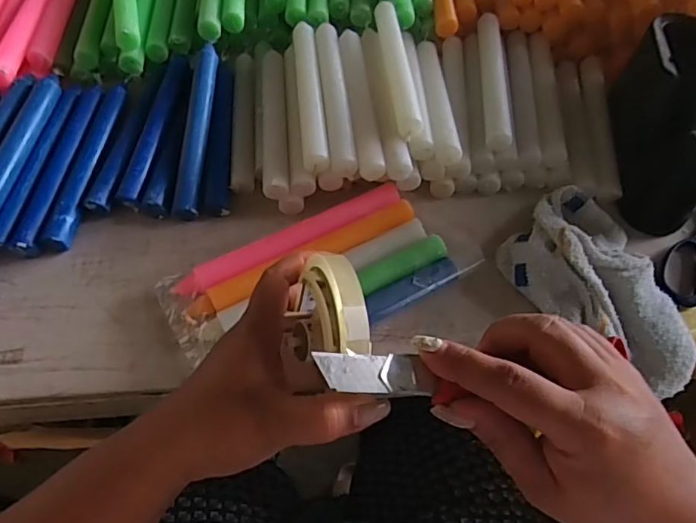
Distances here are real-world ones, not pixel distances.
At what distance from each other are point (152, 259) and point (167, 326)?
2.83 inches

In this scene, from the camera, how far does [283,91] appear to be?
1.708 ft

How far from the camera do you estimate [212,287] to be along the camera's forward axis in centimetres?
40.8

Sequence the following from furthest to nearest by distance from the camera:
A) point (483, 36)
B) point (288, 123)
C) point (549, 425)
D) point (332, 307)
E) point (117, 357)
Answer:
1. point (483, 36)
2. point (288, 123)
3. point (117, 357)
4. point (332, 307)
5. point (549, 425)

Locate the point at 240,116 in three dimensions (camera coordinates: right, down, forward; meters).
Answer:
(-0.107, -0.144, 0.523)

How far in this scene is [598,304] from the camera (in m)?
0.400

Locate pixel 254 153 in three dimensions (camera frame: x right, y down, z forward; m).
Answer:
(-0.089, -0.103, 0.500)

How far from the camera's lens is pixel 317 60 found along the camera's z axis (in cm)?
51.5

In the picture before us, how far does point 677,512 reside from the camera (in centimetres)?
21.8

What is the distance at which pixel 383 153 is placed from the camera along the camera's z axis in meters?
0.451

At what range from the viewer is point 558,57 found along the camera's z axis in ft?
1.969

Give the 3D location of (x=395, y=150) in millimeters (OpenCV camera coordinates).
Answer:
(40, -94, 446)

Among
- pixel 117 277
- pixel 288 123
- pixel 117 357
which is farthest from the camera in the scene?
pixel 288 123

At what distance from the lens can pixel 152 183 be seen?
0.469 m

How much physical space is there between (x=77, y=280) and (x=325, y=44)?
0.325 meters

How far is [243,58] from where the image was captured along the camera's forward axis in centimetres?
57.4

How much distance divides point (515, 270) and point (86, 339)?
0.349 meters

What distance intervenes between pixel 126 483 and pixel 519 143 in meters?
0.425

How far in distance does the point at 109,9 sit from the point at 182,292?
1.210ft

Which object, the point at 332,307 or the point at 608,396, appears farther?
the point at 332,307

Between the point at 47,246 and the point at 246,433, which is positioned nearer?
the point at 246,433

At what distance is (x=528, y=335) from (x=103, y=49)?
535 millimetres

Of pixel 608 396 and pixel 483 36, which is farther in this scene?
pixel 483 36
